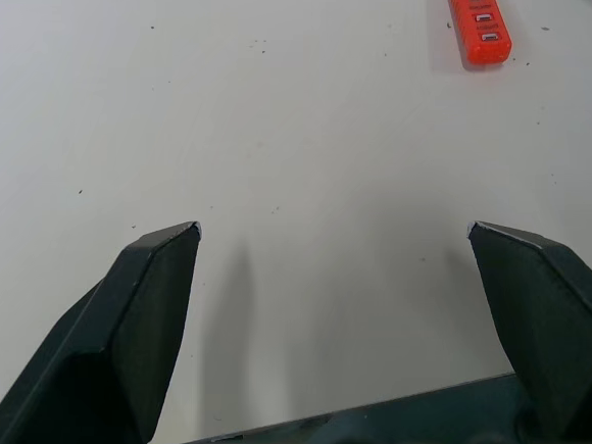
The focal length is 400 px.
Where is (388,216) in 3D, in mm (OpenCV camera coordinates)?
(31, -2, 135)

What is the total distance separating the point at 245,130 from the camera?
162 millimetres

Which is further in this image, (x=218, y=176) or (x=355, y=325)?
(x=218, y=176)

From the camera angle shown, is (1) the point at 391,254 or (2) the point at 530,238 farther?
(1) the point at 391,254

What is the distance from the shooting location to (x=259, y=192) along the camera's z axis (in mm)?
148

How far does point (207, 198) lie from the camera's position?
5.90 inches

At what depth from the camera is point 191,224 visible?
0.317ft

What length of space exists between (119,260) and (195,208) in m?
0.077

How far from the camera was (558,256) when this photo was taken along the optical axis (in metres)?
0.072

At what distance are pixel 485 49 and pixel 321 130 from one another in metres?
0.074

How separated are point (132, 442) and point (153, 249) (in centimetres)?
3.3

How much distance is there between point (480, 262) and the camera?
96 millimetres

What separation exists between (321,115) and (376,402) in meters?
0.105

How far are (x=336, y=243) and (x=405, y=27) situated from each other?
0.108m

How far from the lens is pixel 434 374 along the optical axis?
0.109 metres

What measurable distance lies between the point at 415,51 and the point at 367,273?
10.1cm

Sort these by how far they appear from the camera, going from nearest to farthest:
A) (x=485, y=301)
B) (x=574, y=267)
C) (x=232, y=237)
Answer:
(x=574, y=267)
(x=485, y=301)
(x=232, y=237)

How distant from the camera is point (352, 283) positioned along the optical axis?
12.7cm

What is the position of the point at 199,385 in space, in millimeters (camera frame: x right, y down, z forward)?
(-28, 48, 120)

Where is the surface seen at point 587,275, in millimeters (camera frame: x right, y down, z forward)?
(49, 9, 67)

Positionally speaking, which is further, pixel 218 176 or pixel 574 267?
pixel 218 176

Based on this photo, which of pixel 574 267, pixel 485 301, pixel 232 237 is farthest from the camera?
pixel 232 237

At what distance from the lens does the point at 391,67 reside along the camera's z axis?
16.6 centimetres
